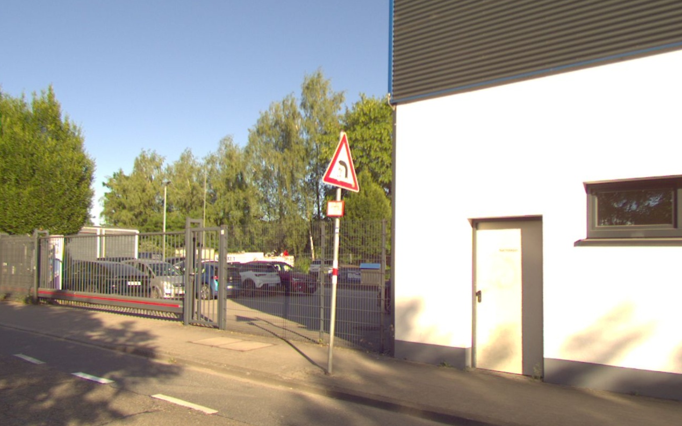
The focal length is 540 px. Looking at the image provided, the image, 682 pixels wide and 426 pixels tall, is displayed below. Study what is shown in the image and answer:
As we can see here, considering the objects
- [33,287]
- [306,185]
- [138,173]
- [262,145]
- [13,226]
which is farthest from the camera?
[138,173]

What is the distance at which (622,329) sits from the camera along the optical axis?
20.9 ft

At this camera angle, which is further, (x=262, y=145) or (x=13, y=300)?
(x=262, y=145)

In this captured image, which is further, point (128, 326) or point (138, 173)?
point (138, 173)

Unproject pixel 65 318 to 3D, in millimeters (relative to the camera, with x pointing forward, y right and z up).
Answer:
(13125, -7011, -2590)

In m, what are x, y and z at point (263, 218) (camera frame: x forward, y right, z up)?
(56.13, -8.28, -0.57)

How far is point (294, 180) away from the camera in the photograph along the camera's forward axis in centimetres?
5258

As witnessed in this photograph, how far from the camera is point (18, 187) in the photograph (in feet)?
59.4

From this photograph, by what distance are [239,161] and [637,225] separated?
166ft

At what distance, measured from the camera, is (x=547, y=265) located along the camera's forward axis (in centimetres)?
711

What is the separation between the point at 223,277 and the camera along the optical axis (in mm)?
10574

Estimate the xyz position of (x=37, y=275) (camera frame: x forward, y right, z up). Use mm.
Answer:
(16171, -9518, -1902)

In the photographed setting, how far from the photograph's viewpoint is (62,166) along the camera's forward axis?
58.5ft

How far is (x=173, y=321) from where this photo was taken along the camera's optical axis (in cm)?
1260

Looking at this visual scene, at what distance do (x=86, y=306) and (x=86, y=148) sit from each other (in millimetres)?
5853

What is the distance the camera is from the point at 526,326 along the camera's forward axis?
286 inches

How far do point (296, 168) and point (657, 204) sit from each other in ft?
139

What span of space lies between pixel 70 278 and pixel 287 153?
37.4 metres

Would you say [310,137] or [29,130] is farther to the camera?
[310,137]

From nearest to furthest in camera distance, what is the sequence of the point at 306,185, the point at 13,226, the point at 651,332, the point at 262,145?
the point at 651,332 → the point at 13,226 → the point at 306,185 → the point at 262,145

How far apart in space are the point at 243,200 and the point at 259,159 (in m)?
5.43

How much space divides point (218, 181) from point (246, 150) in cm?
661

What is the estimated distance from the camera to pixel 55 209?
785 inches
